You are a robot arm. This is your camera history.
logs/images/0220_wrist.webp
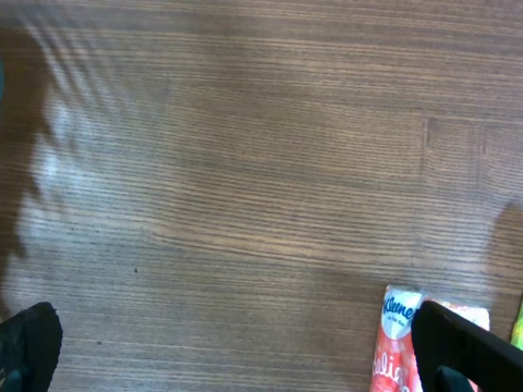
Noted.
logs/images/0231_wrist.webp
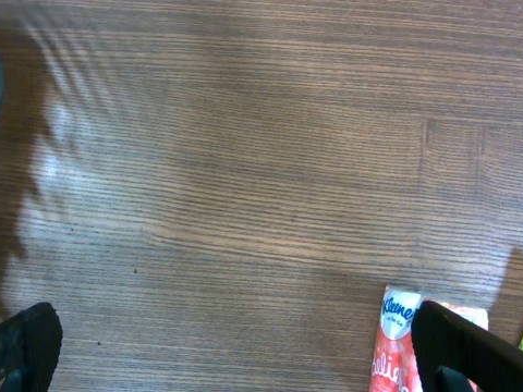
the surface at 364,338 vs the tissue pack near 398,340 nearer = tissue pack near 398,340
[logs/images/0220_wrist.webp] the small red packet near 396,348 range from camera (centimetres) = 18.0
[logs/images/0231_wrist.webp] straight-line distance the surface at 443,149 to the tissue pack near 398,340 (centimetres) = 12.2
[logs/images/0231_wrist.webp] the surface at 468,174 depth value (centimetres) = 22.8
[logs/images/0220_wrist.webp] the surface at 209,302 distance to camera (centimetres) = 20.3
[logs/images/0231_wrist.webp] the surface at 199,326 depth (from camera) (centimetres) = 20.1
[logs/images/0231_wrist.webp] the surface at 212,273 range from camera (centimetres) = 20.6
